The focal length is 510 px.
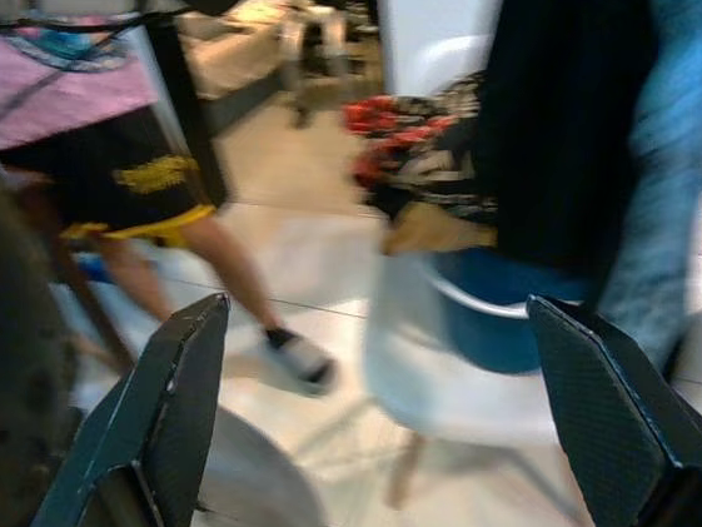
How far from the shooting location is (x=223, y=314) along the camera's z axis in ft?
0.361

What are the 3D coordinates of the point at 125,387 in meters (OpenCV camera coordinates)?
(-0.035, 0.019, 0.079)

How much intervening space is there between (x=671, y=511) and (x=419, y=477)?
99.0cm

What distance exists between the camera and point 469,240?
22.44 inches

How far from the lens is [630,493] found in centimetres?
7.6

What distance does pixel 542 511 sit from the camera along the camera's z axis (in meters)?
0.896

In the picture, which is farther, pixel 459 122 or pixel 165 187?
pixel 165 187

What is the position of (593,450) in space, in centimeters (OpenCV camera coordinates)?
(4.0, 3.1, 8.6)

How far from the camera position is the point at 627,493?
7.6 centimetres

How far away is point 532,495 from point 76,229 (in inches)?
39.25

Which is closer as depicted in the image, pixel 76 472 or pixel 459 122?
pixel 76 472

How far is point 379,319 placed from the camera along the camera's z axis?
2.756 ft

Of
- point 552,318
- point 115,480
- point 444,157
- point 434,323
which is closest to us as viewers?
point 115,480

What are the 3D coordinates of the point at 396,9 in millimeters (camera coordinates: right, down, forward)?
(87, -491, 948)

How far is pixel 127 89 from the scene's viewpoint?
898mm

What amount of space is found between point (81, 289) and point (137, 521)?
3.244 feet

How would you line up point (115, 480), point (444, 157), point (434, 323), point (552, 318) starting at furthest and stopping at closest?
point (434, 323)
point (444, 157)
point (552, 318)
point (115, 480)

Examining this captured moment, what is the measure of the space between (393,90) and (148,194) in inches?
21.39

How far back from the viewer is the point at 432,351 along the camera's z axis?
31.14 inches

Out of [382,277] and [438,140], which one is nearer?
[438,140]

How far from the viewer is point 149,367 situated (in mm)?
81

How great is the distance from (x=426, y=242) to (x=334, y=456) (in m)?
0.626

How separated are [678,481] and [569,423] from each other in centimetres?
2.8
